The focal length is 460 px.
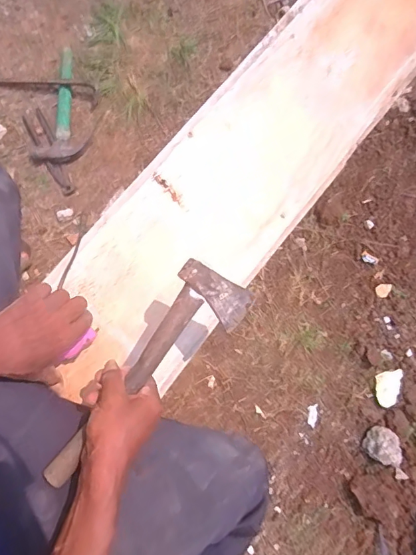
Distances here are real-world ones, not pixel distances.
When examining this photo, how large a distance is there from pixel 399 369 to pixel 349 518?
30.9 cm

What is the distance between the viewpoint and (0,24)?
1092 millimetres

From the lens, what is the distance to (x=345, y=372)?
0.986m

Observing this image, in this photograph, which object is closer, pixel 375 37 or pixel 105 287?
pixel 105 287

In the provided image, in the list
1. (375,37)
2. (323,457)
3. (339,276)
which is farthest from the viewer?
(339,276)

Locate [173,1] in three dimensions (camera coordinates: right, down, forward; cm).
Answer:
(-9.0, -70.7, 115.1)

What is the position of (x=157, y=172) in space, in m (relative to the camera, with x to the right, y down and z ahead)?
(-0.072, -0.147, 0.634)

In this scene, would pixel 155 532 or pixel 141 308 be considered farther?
pixel 141 308

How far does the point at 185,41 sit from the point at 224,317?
883 mm

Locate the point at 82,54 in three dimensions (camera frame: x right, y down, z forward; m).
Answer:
(-0.308, -0.543, 1.080)

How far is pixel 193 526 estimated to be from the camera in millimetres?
544

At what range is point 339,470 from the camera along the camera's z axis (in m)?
0.931

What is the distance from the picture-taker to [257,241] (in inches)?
26.67

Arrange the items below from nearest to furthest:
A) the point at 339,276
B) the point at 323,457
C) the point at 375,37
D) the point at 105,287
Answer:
1. the point at 105,287
2. the point at 375,37
3. the point at 323,457
4. the point at 339,276

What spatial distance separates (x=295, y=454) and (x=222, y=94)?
688 mm

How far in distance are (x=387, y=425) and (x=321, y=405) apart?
13.1 cm

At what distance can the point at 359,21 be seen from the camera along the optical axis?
75.8cm

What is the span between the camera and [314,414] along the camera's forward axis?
0.951 meters

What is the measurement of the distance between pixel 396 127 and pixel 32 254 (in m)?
0.909

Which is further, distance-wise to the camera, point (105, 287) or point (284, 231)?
point (284, 231)

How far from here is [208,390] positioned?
3.115 ft

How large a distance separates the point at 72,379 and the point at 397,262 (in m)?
0.785

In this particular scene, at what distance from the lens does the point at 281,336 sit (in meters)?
0.993
